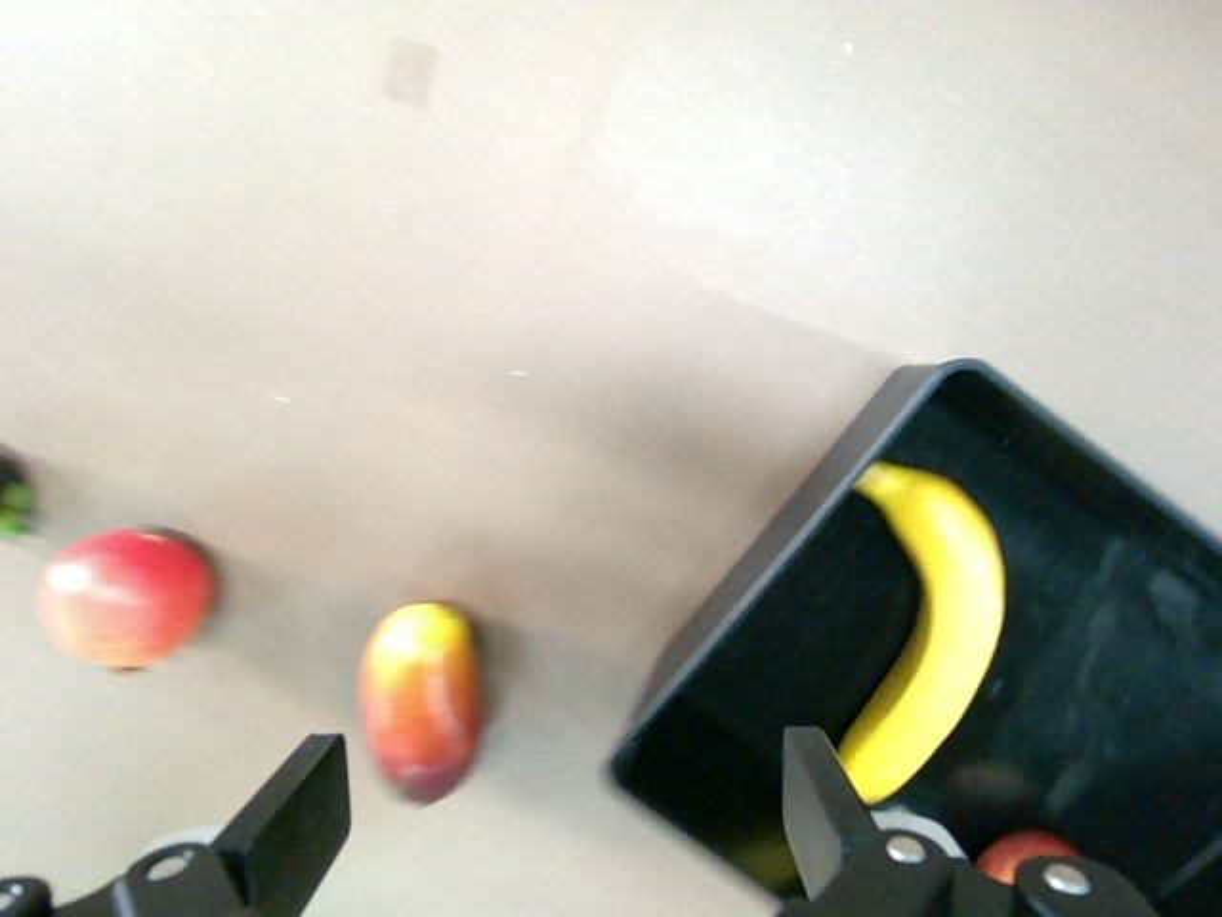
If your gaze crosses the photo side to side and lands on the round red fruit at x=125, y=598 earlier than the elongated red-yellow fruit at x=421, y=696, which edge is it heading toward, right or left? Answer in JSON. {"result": "right"}
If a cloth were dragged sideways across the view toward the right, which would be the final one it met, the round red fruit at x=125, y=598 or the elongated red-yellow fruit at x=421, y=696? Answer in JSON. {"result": "the elongated red-yellow fruit"}
